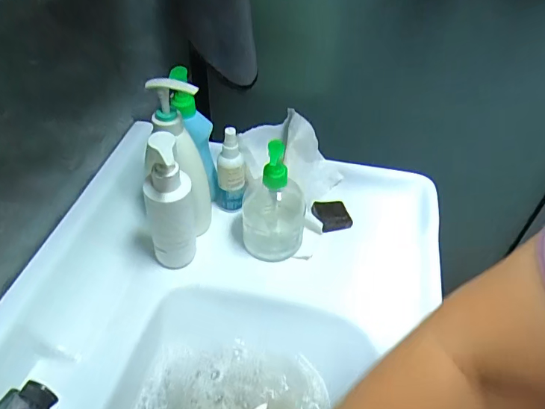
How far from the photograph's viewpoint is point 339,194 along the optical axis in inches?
27.60

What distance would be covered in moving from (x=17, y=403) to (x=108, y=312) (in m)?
0.164

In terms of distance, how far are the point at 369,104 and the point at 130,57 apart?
694mm

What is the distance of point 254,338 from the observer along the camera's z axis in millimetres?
559

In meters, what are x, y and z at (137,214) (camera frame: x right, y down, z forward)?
(-0.193, 0.014, 0.621)

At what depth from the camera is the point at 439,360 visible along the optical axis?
271 mm

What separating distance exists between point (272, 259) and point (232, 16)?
1.121 ft

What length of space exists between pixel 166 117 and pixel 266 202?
0.184 meters

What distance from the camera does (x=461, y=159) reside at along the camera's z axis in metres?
1.301

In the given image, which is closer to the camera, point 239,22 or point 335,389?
point 335,389

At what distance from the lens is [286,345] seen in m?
0.553

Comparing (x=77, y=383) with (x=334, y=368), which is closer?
(x=77, y=383)

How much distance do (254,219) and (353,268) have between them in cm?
28.4

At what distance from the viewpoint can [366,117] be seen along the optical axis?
4.061ft

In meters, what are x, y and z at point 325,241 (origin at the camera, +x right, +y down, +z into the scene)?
(0.094, 0.065, 0.767)

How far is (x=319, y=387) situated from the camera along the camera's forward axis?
1.745ft

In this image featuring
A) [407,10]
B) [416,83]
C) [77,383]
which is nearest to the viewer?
[77,383]

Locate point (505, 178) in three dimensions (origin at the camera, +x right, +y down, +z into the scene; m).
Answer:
(0.663, -0.073, 1.237)

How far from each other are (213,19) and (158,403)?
0.506 m

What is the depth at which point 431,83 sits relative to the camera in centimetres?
102.2

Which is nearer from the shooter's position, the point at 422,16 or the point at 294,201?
the point at 294,201

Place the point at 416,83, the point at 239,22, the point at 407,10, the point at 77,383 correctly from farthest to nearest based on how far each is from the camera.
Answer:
the point at 416,83 > the point at 407,10 > the point at 239,22 > the point at 77,383

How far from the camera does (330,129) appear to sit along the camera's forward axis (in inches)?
50.50
